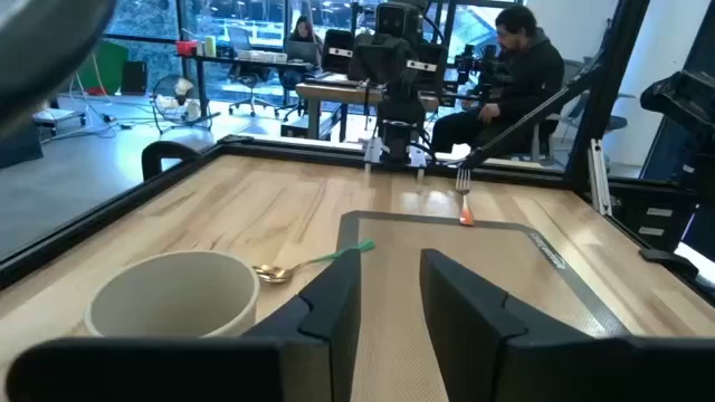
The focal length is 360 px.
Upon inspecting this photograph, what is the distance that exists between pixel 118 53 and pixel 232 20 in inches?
57.46

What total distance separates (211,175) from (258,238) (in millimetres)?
255

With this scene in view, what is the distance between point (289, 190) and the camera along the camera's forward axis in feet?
2.04

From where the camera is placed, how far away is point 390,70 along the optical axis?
529 millimetres

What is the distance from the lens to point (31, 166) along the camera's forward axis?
2939mm

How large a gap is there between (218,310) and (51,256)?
286 mm

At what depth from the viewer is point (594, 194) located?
0.66 m

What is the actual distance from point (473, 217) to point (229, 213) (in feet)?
1.22

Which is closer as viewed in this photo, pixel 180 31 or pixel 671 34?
pixel 671 34

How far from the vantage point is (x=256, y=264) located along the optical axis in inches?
16.41

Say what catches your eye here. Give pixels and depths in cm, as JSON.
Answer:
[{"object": "spoon", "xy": [293, 268], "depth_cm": 40.9}]

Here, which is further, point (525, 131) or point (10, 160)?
point (10, 160)

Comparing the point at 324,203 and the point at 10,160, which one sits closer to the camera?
the point at 324,203

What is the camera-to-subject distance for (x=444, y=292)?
3.31 inches

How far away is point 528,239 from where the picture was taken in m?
0.53

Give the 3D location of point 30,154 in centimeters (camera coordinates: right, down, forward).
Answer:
(-278.6, -42.3, 302.5)

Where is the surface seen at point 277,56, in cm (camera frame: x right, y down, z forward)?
(-97.8, -175.7, 426.9)

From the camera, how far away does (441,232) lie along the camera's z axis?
523mm
